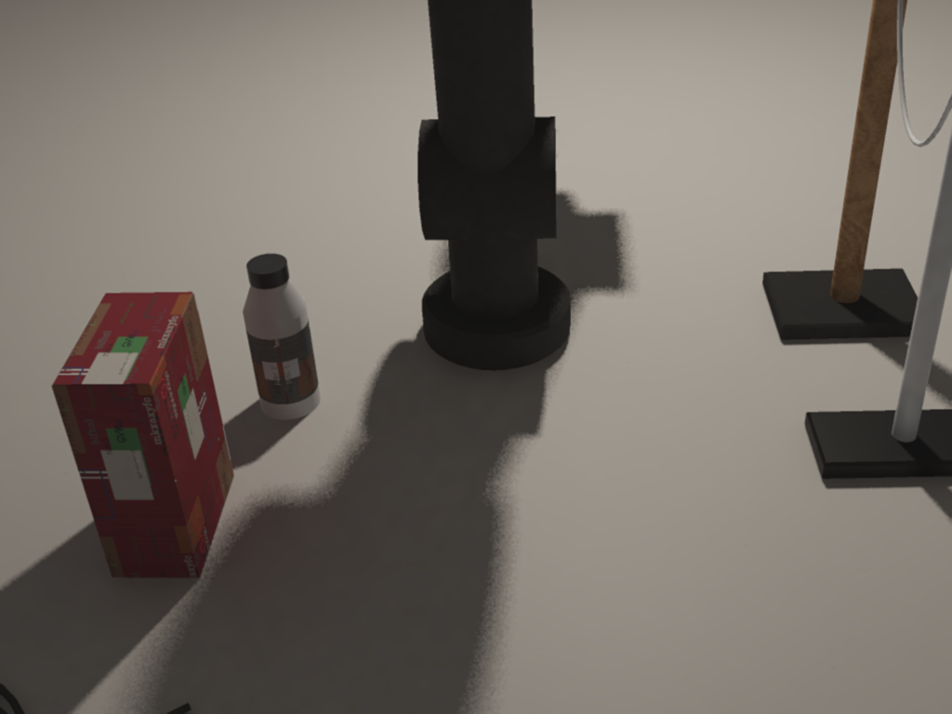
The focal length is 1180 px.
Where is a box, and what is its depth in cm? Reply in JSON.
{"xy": [147, 433], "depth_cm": 71.3}
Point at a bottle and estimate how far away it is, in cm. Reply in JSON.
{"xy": [280, 340], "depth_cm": 87.8}
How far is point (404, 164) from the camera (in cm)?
128.2
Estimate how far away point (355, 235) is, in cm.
115.6
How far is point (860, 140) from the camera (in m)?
0.909
